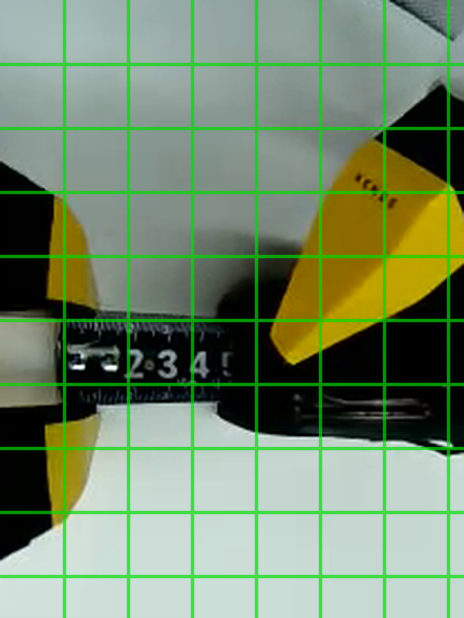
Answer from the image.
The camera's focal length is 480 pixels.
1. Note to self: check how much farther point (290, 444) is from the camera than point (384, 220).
Roughly 0.074 m.
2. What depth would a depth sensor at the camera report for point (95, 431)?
Roughly 0.109 m.
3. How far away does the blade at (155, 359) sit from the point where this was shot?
Roughly 0.120 m.
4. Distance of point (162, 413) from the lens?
Roughly 0.142 m.
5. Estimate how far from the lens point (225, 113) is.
Roughly 0.170 m.
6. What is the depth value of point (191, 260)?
Roughly 0.154 m.
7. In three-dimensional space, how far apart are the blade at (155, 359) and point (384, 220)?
Roughly 0.066 m.
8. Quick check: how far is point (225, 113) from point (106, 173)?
Roughly 0.053 m.
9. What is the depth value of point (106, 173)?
Roughly 0.146 m.
